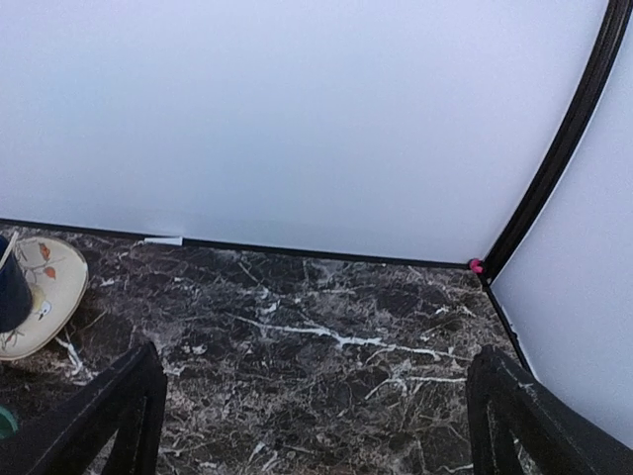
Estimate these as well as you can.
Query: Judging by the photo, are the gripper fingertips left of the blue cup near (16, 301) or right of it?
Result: right
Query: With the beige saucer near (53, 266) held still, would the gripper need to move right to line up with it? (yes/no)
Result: no
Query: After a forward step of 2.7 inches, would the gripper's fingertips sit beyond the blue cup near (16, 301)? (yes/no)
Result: no
